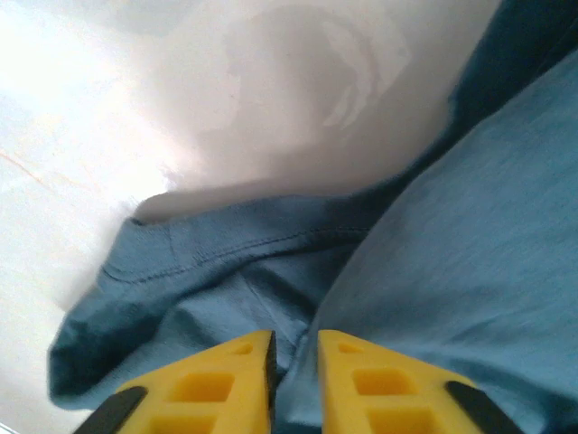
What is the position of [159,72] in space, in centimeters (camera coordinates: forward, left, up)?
(10.1, 3.7, 4.1)

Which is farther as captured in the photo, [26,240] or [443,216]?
[26,240]

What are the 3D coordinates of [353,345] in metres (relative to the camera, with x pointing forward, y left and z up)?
(0.080, -0.015, -0.029)

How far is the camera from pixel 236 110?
0.106 m

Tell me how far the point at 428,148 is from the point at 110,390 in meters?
0.126

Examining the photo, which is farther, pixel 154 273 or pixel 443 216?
pixel 154 273

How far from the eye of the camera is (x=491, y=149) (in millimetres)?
80

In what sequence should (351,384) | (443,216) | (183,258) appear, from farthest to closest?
(183,258) > (443,216) > (351,384)

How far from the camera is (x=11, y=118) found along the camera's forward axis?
0.344 ft

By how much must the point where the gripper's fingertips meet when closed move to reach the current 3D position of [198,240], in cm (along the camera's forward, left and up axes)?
(1.9, 3.0, 2.7)

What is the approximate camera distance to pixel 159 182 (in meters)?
0.114

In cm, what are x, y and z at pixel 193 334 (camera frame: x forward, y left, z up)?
(12.1, 3.3, -4.0)

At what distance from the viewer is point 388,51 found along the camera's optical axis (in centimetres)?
10.1

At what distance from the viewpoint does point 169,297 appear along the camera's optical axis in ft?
0.393

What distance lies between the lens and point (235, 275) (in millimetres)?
119

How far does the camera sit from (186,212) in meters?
0.118

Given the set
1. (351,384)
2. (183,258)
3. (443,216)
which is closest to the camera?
(351,384)

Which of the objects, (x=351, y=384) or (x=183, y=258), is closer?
(x=351, y=384)

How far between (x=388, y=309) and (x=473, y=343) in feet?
0.109

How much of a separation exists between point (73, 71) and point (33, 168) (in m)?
0.034

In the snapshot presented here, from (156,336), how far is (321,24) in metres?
0.109

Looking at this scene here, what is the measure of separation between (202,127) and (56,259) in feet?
0.234

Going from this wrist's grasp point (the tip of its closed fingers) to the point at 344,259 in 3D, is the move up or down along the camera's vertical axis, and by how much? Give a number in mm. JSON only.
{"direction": "up", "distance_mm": 20}

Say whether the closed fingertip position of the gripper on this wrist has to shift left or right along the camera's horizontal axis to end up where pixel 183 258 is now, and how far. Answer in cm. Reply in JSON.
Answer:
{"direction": "left", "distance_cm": 3.5}

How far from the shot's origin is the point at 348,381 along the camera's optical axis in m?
0.065

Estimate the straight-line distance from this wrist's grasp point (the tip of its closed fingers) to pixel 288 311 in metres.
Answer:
0.029

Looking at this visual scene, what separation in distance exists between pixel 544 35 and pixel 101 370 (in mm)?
169
